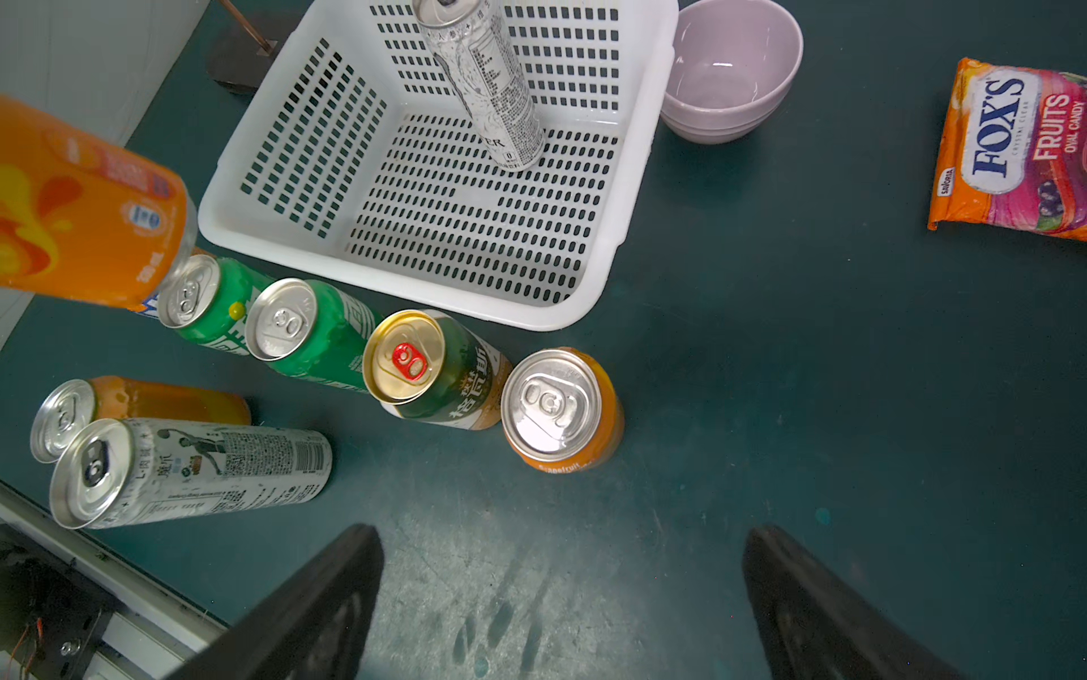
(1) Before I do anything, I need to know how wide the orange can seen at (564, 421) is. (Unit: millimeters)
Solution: Roughly 63 millimeters.
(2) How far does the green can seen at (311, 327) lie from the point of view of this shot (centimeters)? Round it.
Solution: Roughly 25 centimeters.
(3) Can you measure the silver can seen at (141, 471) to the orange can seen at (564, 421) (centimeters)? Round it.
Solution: Roughly 24 centimeters.
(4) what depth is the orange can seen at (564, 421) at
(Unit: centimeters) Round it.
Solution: Roughly 20 centimeters.
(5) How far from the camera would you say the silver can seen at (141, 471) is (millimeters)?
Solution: Roughly 214 millimeters.
